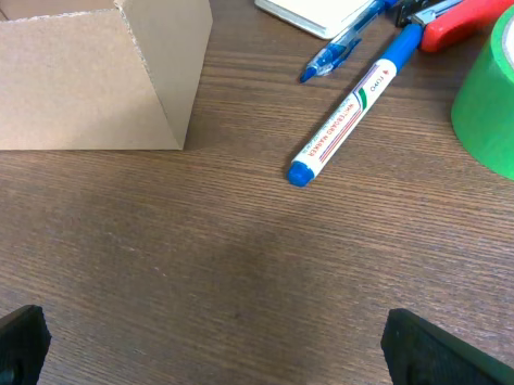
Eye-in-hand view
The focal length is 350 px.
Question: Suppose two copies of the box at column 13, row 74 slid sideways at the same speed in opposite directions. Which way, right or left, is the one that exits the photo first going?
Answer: left

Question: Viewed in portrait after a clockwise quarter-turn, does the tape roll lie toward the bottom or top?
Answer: bottom

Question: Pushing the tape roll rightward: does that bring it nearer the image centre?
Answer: no

